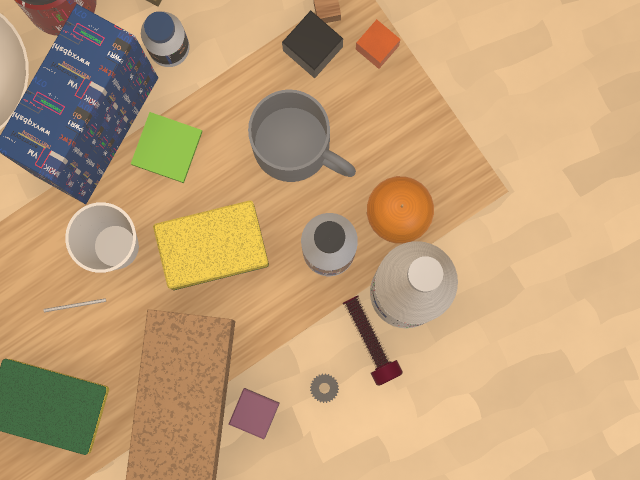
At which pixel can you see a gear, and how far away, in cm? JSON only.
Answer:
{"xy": [331, 392], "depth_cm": 153.3}

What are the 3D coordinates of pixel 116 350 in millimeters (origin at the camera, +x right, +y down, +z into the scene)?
(-214, 116, 1545)

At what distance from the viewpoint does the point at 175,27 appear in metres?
1.494

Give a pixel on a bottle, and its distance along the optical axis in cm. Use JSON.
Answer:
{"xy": [329, 244], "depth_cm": 139.6}

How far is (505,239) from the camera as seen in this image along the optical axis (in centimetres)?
155.5

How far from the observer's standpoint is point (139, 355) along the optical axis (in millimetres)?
1544

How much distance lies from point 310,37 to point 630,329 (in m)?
0.455

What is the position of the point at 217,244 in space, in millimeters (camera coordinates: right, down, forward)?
(-106, 5, 1517)

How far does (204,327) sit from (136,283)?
0.112 metres

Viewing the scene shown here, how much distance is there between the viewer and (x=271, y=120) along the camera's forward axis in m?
1.562

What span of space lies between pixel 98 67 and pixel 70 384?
34.8 cm

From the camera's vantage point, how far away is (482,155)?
156.3cm

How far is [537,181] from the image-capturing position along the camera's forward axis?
1561mm

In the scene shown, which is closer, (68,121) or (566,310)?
(68,121)

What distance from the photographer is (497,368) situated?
1.543m

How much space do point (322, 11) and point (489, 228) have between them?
0.290m

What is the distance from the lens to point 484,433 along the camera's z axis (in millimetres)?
1537

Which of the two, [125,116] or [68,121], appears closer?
[68,121]
